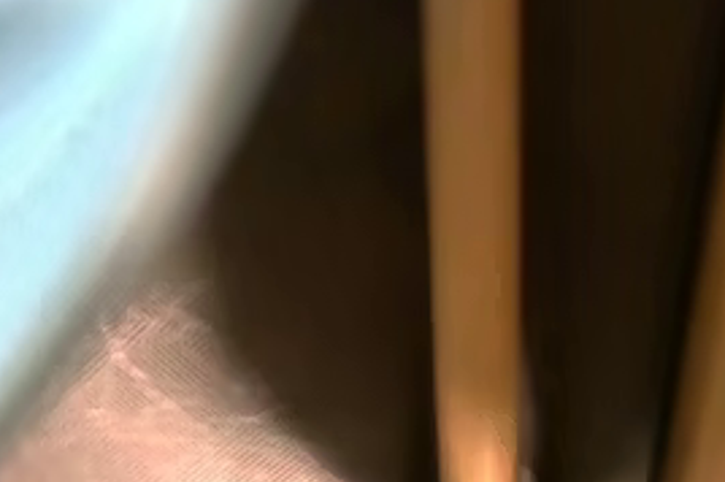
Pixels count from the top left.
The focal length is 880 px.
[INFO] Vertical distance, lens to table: 7.5cm
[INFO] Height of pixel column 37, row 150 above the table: 0.0cm
